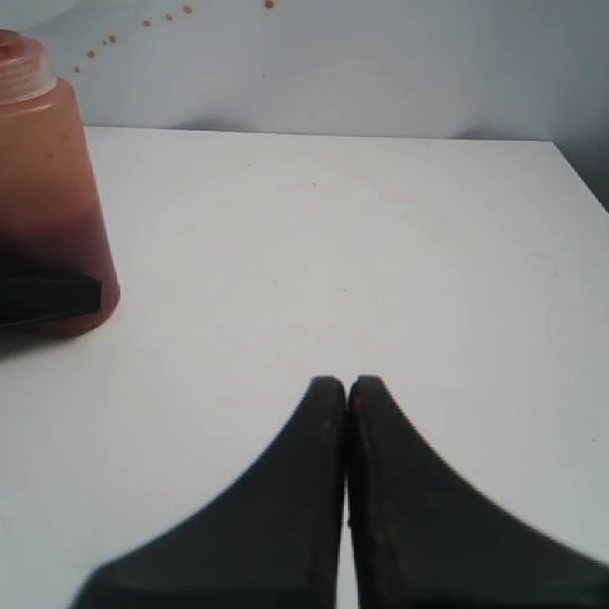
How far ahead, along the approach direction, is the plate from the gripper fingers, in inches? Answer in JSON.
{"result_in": null}
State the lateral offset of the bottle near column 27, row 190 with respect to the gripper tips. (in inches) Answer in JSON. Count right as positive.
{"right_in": -7.0}
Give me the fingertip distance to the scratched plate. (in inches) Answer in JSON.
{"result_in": null}
